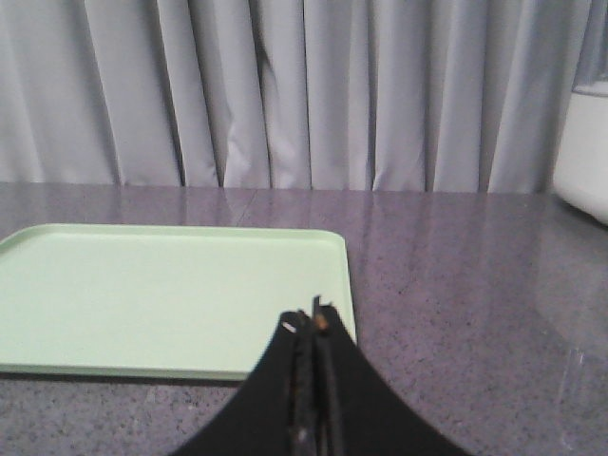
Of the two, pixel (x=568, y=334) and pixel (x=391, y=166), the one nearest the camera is pixel (x=568, y=334).
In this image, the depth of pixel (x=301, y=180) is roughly 78cm.
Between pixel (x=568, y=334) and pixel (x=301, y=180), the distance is 48cm.
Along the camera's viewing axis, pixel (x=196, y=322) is 38cm out.
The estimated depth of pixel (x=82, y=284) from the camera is 44cm.
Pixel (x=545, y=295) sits 43cm from the camera.
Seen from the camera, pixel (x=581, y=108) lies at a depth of 61cm.
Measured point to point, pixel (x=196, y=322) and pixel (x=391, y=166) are 47cm apart.
